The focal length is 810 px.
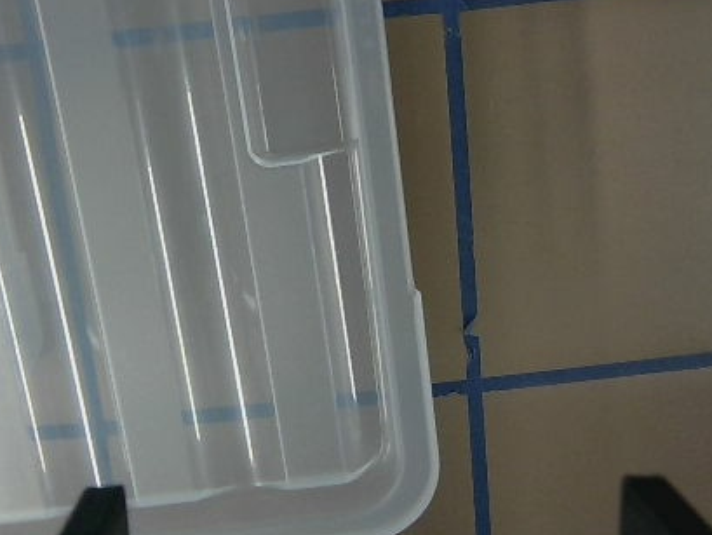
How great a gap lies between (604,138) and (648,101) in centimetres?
3.3

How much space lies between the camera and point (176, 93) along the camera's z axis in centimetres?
46.6

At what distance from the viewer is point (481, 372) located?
1.746 ft

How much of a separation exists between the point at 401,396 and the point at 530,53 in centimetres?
24.0

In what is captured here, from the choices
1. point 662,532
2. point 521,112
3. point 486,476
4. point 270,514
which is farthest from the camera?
point 486,476

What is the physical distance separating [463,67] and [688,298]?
8.18 inches

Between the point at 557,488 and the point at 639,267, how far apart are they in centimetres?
15.9

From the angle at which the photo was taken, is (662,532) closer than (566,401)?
Yes

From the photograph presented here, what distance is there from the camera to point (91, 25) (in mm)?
451

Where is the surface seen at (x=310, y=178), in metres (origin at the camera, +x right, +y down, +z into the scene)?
(-0.027, -0.053, 0.481)

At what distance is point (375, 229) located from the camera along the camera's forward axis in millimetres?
325

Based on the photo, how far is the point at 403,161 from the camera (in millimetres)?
489

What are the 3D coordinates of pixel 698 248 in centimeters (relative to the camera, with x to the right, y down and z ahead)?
(21.4, -1.3, 51.9)

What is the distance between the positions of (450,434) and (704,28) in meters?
0.295

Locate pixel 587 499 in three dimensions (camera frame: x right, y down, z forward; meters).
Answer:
(0.154, 0.154, 0.565)

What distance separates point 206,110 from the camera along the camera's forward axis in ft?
1.544

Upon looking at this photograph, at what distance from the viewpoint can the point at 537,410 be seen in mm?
543

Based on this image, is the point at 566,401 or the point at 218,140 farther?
the point at 566,401

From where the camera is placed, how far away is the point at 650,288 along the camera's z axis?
0.525m

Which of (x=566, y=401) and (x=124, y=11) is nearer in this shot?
(x=124, y=11)

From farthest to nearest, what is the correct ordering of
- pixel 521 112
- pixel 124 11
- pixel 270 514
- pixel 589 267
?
pixel 589 267 → pixel 521 112 → pixel 124 11 → pixel 270 514

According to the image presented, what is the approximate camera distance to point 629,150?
49.8 centimetres

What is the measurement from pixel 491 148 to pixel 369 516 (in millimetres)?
240
